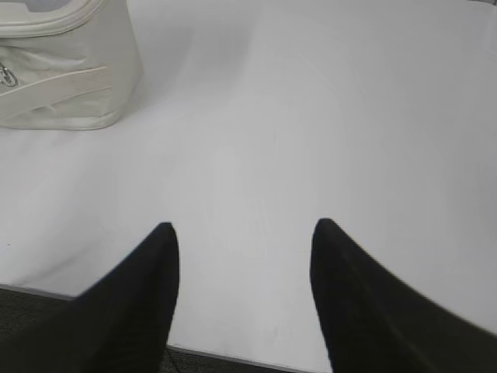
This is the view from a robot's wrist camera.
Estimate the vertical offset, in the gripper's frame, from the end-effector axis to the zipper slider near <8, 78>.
0.5 cm up
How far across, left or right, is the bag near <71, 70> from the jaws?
15.7 cm to the left
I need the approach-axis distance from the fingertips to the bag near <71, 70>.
Approx. 26.8 cm
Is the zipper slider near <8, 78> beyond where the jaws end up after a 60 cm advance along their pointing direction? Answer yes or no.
No
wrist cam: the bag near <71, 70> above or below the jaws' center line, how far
1.2 cm up
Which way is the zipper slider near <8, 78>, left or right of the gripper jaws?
Left
